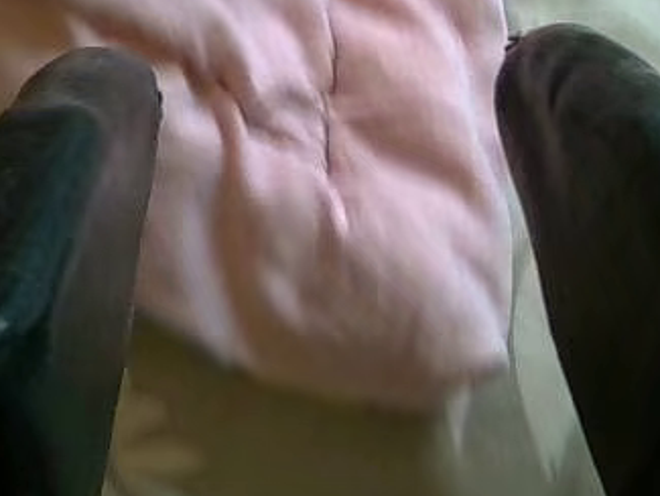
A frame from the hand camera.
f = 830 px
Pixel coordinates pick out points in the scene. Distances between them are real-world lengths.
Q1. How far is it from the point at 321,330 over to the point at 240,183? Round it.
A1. Straight line: 3 centimetres.

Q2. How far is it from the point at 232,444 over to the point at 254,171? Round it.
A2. Straight line: 8 centimetres.

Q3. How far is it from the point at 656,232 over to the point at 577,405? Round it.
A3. Straight line: 3 centimetres.

